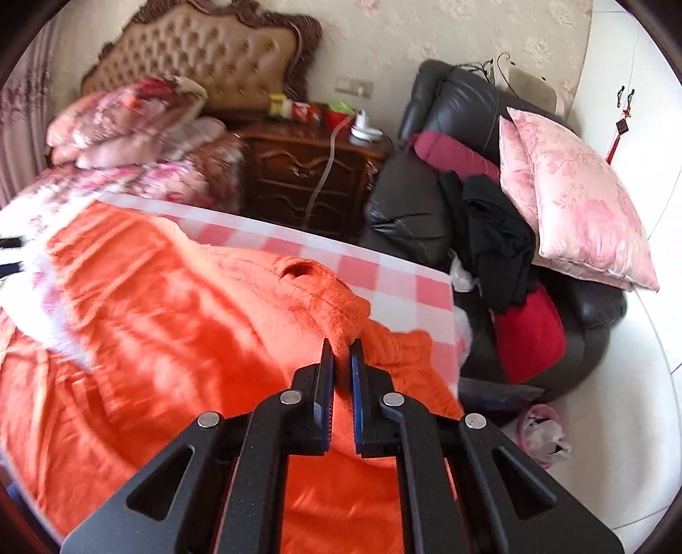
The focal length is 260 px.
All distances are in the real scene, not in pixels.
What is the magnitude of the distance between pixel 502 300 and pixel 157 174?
45.66 inches

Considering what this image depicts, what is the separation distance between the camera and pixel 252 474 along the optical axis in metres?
0.046

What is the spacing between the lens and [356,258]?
380mm

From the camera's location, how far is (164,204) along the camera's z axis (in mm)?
404

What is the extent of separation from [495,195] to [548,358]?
411 millimetres

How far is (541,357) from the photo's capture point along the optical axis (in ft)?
1.407

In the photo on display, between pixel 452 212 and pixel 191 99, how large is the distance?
1.247m

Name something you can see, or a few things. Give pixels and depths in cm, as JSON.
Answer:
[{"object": "dark wooden nightstand", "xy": [307, 170], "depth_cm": 89.2}, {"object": "black leather armchair", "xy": [448, 127], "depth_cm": 76.8}]

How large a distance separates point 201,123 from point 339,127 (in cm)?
72.2

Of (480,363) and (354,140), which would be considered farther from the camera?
(354,140)

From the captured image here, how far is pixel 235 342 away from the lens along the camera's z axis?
9.45 inches

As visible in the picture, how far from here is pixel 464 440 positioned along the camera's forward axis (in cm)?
5.9

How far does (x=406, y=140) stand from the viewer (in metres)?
0.872

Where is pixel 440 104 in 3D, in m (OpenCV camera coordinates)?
(0.364, -0.664, 0.765)

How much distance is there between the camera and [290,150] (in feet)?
2.800

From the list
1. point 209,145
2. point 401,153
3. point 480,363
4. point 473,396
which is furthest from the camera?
point 209,145

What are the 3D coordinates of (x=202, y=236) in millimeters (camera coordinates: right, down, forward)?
(-217, -71, 358)

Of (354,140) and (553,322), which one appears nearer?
(553,322)
